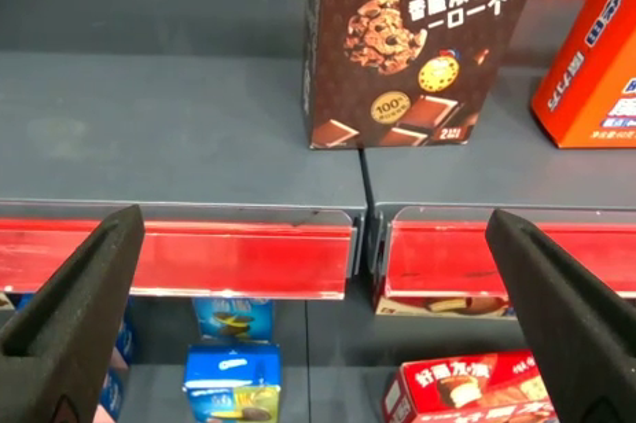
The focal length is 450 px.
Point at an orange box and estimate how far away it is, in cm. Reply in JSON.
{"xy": [632, 92], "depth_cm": 22.4}
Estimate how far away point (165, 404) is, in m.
0.574
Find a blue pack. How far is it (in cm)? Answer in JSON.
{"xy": [231, 372], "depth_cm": 46.9}
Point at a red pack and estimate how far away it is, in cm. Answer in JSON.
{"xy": [460, 396], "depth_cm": 47.5}
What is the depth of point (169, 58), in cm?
30.9
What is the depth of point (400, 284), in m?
0.232
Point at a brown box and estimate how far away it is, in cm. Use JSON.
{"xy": [405, 44], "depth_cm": 20.6}
